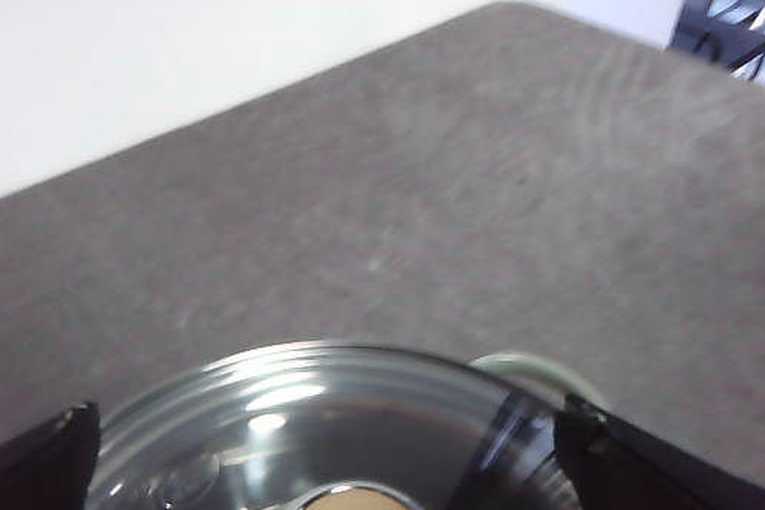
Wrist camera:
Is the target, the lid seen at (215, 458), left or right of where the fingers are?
left

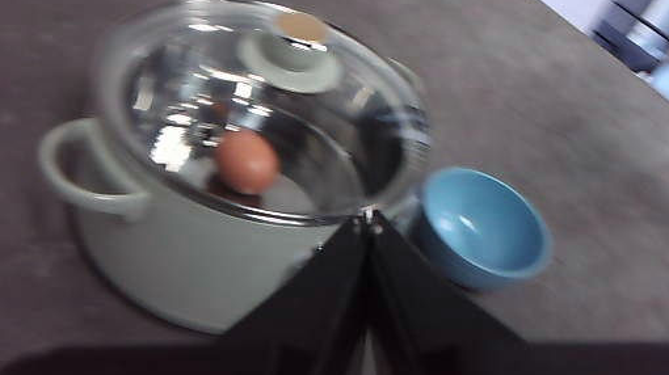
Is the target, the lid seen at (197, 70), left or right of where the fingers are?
left

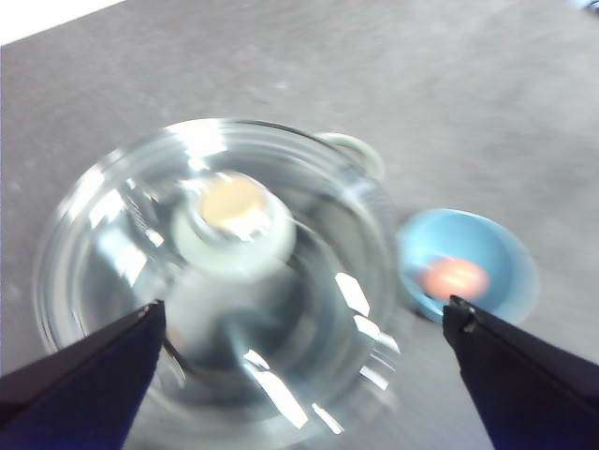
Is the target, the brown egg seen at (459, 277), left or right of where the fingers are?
right

